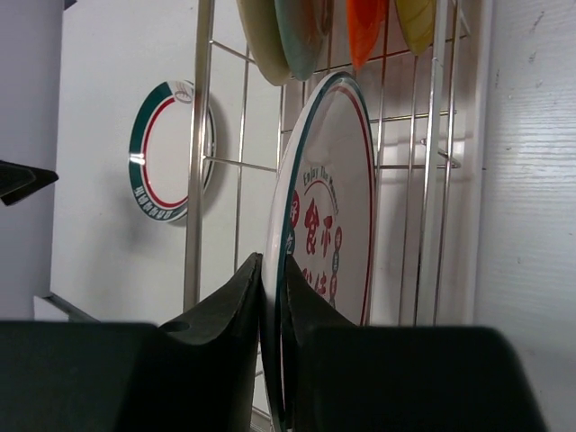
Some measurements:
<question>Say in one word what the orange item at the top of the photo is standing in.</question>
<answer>Rack</answer>
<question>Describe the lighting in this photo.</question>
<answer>The lighting is fairly dim, with the gripper at the bottom almost black.</answer>
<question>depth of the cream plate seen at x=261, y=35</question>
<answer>Estimated at 9.4 inches.</answer>
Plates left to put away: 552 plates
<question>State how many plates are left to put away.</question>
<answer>552 plates</answer>
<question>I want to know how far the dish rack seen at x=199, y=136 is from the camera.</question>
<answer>10.4 inches or so.</answer>
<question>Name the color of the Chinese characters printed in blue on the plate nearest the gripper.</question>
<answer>They're red, not blue.</answer>
